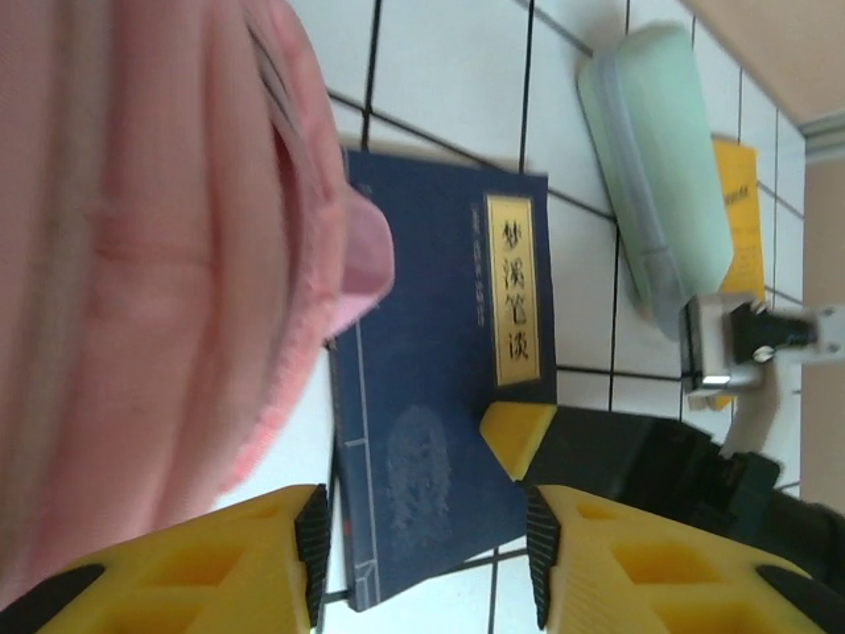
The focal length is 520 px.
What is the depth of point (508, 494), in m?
0.262
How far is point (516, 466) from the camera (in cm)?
20.7
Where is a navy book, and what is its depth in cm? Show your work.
Position in the image: (458, 340)
Opposite edges: (443, 165), (443, 571)
Size in pixels = 571 − 165 = 406 px
Physical size ≈ 18.4 cm
Distance = focal length × physical size ÷ size in pixels = 520 × 18.4 ÷ 406 = 23.6 cm
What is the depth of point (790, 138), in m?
0.577
